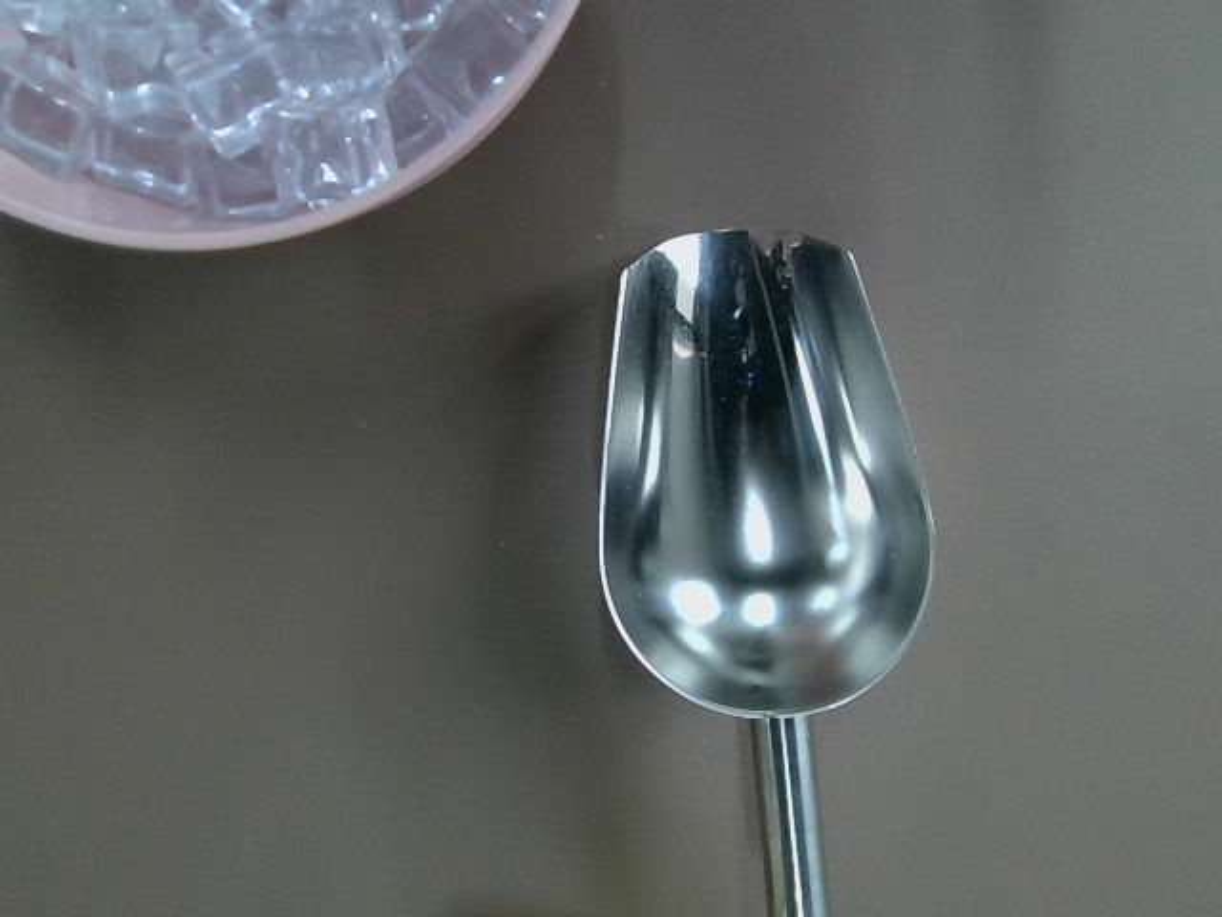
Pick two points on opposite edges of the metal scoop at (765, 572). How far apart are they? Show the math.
True size ~ 18.5 cm
Edge pixels: (765, 232), (765, 839)
Size in pixels = 839 - 232 = 607 px
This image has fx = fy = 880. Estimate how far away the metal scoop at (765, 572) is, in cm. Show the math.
Distance from the camera = focal length * true size / size in pixels = 880 * 18.5 / 607 = 26.8 cm
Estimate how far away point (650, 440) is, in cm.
27.0
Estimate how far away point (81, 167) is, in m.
0.221
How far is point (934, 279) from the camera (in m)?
0.286
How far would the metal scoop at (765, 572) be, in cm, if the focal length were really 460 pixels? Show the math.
Distance from the camera = focal length * true size / size in pixels = 460 * 18.5 / 607 = 14.0 cm
